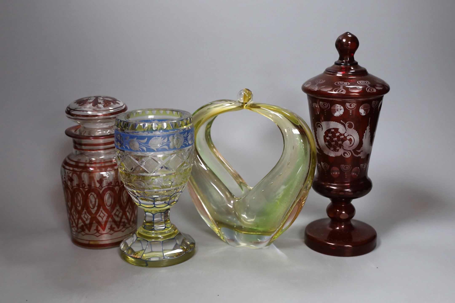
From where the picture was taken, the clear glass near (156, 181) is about 87.3 cm away.
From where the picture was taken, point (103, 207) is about 92.9 cm away.
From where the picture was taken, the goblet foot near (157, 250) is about 90.0 cm away.
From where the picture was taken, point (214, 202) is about 93.7 cm away.
